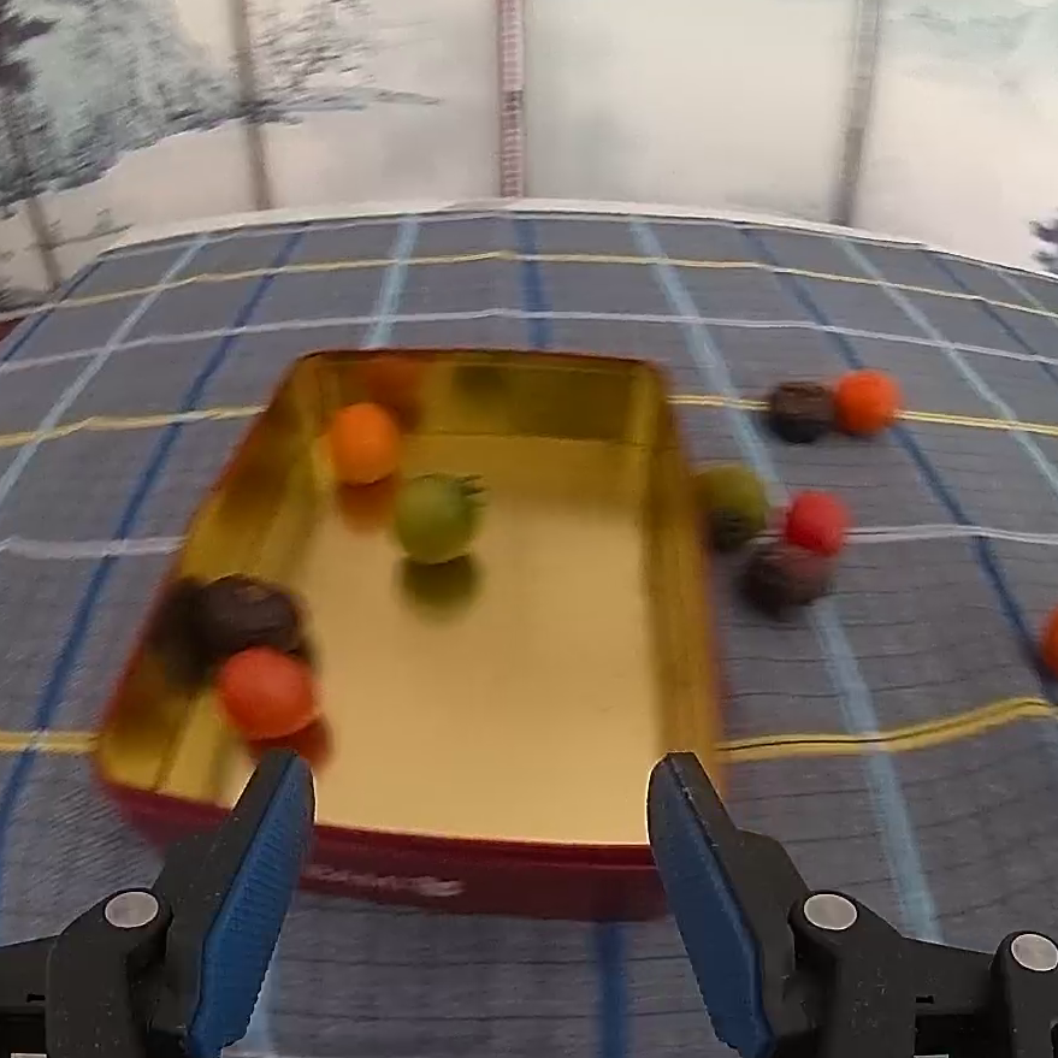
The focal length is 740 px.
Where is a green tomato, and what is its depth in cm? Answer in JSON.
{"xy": [436, 514], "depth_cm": 28.4}
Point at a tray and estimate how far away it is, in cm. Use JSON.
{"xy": [503, 699], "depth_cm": 25.8}
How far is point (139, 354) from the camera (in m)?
0.464
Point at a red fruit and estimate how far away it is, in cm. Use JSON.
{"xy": [817, 520], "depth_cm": 28.5}
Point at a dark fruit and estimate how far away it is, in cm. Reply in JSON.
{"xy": [797, 406], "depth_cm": 35.5}
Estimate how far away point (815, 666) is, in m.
0.261
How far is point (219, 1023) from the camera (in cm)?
6.5
